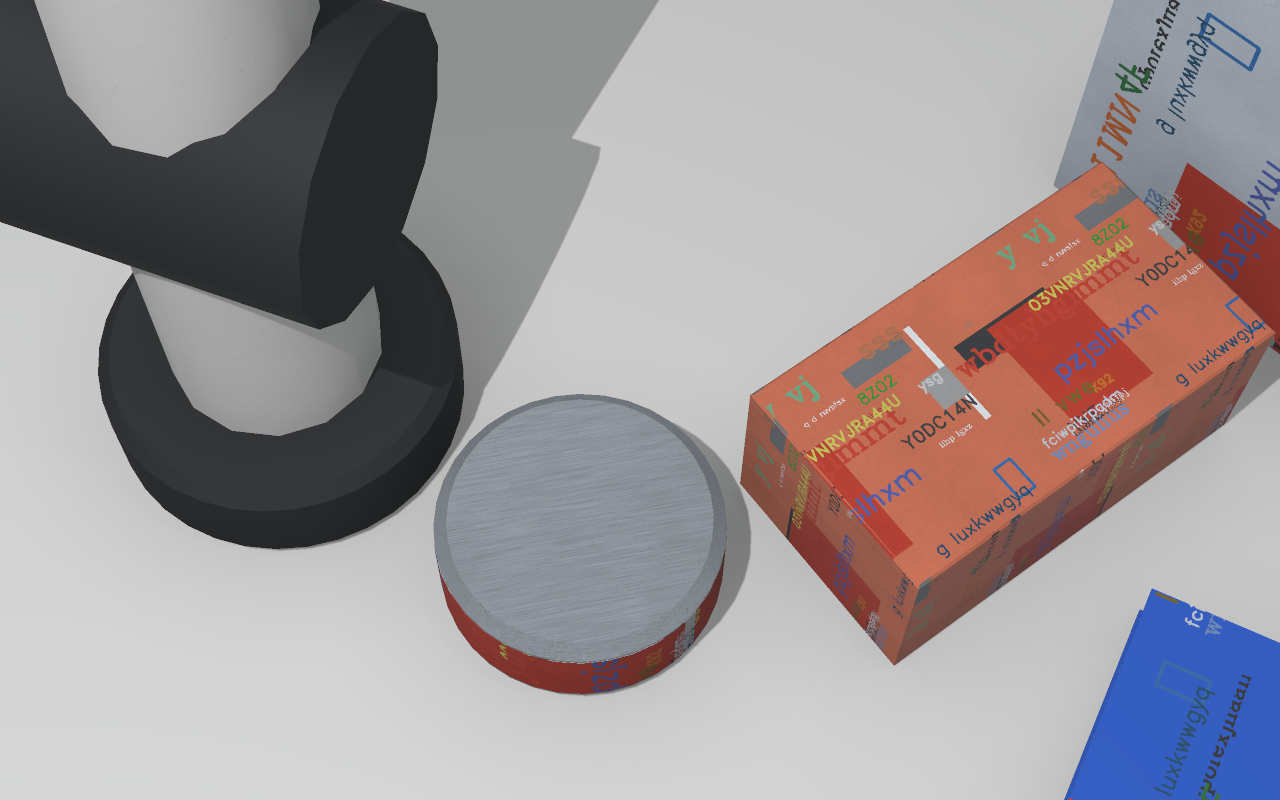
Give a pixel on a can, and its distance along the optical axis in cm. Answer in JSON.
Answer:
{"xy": [580, 543], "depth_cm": 59.3}

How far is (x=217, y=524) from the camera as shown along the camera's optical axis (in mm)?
616

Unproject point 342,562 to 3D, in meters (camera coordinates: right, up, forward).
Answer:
(-0.090, -0.049, 0.628)

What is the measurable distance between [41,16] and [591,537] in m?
0.218

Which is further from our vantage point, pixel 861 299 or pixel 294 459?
pixel 861 299

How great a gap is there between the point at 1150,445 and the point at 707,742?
0.156m

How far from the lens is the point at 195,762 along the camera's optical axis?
0.598 metres

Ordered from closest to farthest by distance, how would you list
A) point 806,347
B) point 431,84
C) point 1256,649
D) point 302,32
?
point 302,32 < point 431,84 < point 1256,649 < point 806,347

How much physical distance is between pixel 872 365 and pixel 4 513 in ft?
0.879

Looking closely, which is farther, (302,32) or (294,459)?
(294,459)

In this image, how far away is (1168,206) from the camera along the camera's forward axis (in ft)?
2.146

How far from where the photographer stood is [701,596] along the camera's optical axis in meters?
0.589

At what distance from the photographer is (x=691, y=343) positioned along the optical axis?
0.664m

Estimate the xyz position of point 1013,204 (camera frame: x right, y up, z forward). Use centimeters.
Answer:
(12.4, 6.5, 69.0)

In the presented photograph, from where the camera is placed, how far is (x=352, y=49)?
1.584 feet

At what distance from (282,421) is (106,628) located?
0.084m

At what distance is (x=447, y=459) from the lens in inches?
25.37

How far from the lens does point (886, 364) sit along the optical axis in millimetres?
593
